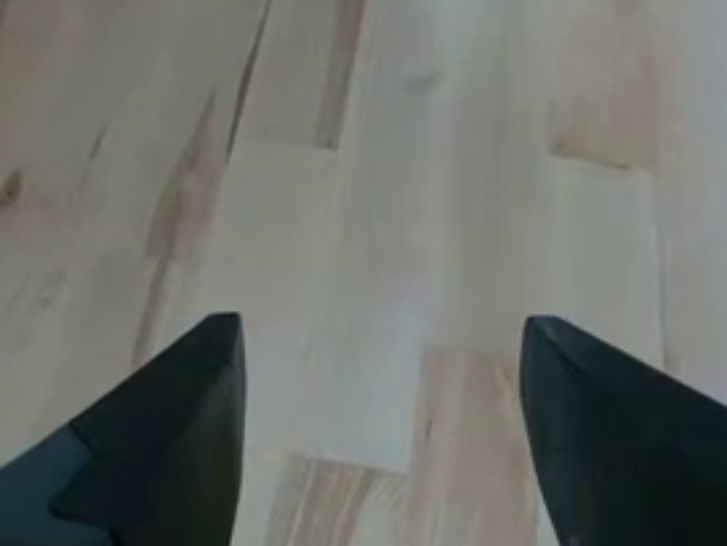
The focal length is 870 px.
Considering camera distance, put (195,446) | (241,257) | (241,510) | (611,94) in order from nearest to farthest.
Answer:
(195,446), (241,510), (241,257), (611,94)

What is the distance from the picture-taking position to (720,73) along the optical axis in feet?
1.286

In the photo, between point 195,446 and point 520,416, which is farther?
point 520,416

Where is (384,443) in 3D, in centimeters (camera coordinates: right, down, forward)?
(0.7, 5.9, 30.6)

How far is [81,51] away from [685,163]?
0.880 ft

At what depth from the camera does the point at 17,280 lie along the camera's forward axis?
32.4 cm

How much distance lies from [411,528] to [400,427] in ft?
0.112

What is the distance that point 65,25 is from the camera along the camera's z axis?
384mm

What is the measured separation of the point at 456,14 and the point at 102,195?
0.183 meters

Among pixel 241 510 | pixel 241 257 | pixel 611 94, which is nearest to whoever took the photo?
pixel 241 510

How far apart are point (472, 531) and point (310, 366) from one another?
0.079 meters

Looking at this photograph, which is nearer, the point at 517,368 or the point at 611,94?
the point at 517,368

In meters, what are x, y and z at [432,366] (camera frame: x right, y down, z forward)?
(0.025, 0.033, 0.320)

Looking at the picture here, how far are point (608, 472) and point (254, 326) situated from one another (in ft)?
0.808

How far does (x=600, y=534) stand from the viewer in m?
0.088

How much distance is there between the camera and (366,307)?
32.9 cm

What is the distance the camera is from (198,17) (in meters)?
0.390

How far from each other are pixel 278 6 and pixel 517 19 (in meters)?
0.112

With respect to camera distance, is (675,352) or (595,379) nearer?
(595,379)

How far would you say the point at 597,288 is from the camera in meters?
0.339

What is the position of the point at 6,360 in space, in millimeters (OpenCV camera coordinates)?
(-130, 32, 310)

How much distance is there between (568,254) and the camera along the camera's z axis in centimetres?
34.5

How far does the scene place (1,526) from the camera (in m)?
0.058
